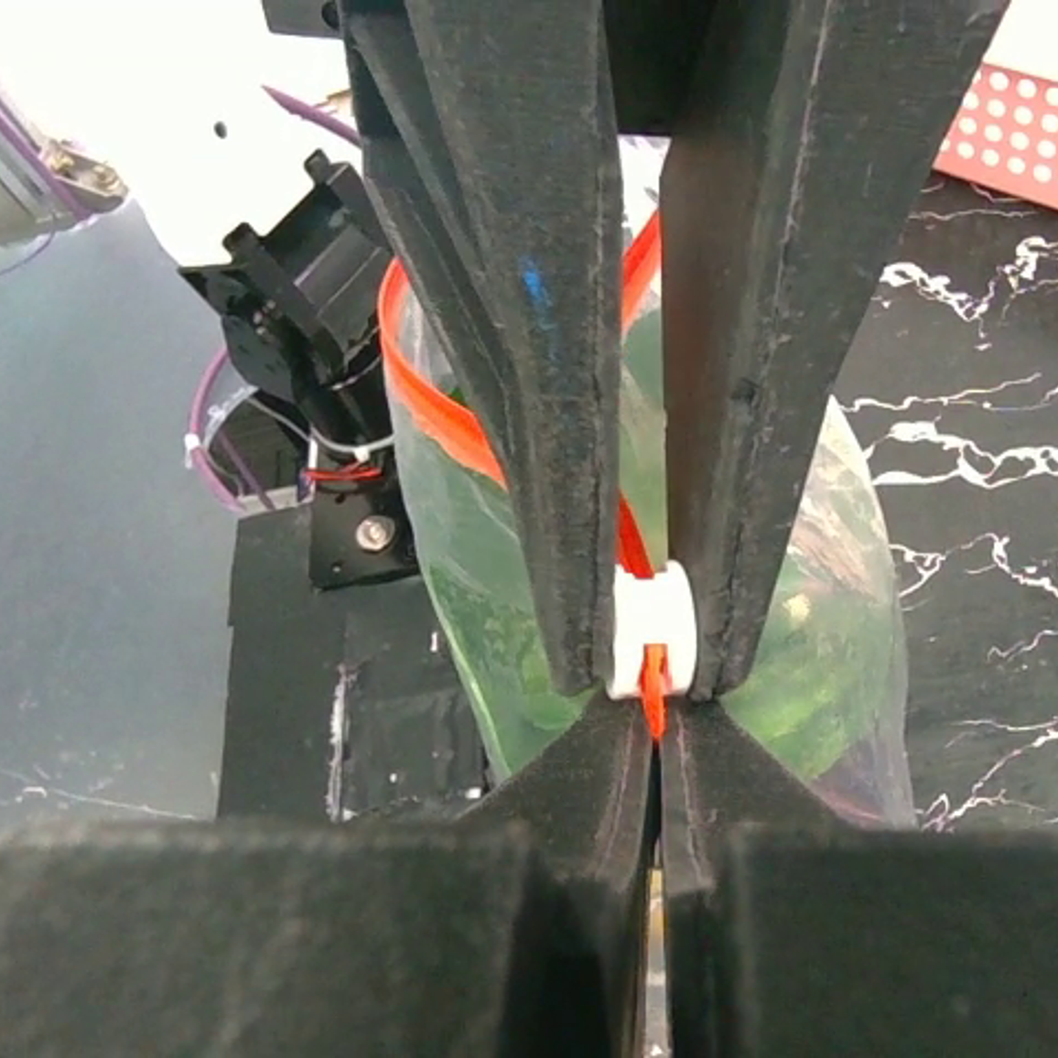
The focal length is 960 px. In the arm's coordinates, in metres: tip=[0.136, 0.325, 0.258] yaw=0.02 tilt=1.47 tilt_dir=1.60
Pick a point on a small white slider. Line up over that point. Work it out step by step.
Small white slider: pixel (653, 613)
Spot straight below the gripper: (619, 651)
Error right in the picture ≈ 0.011 m
Error up in the picture ≈ -0.015 m (measured parallel to the ground, though from here the point appears above the landing spot)
Picture right, in the arm's axes = (cos(yaw), sin(yaw)) = (cos(0.02), sin(0.02)) = (1.000, 0.020)
Picture up, in the arm's axes = (-sin(yaw), cos(yaw)) = (-0.020, 1.000)
Move = error right × picture right + error up × picture up = 0.011 × (1.000, 0.020) + (-0.015) × (-0.020, 1.000) = (0.011, -0.015) m
New position = tip + move = (0.136, 0.325) + (0.011, -0.015) = (0.147, 0.310) m
Length of the move = √(0.011² + (-0.015)²) = 0.019 m
Lined up before moving (within 0.02 m)? 0.019 < 0.02, so yes
